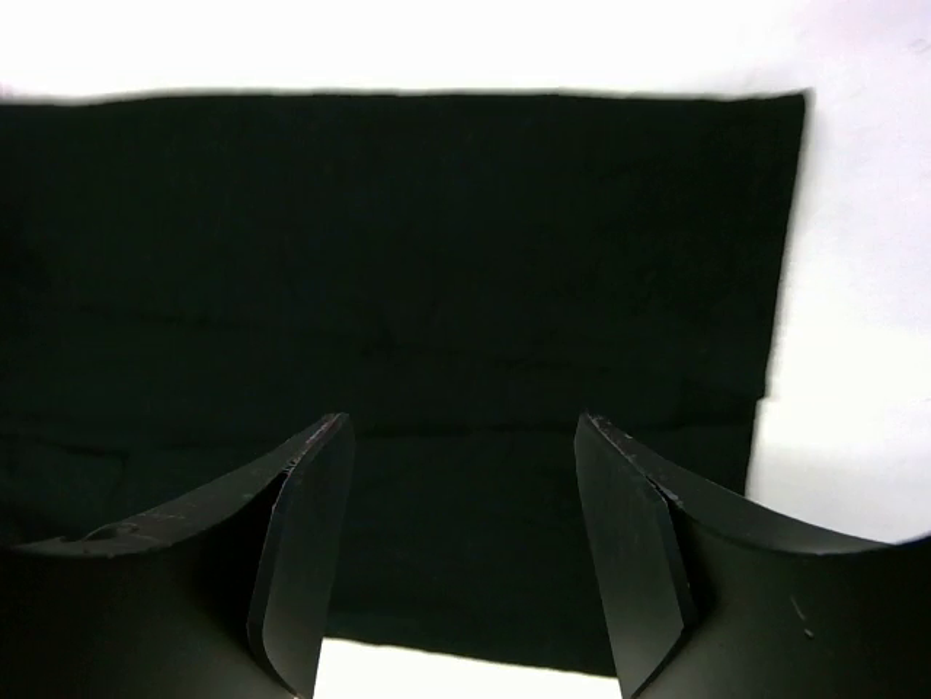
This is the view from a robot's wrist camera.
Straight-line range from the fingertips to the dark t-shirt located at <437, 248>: 13.3 centimeters.
